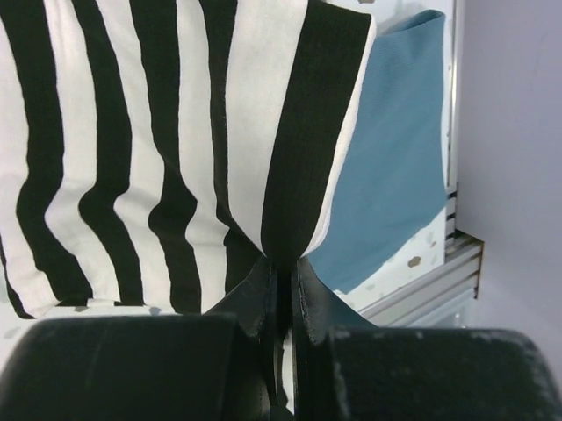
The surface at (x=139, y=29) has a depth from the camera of 15.3 centimeters.
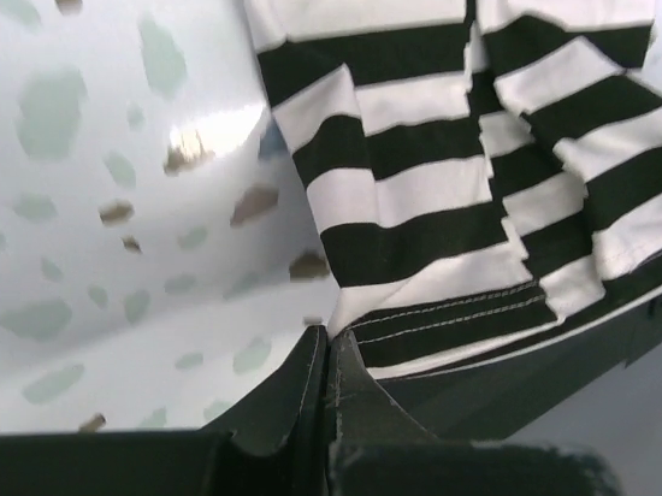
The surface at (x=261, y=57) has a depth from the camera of 15.8 centimeters.
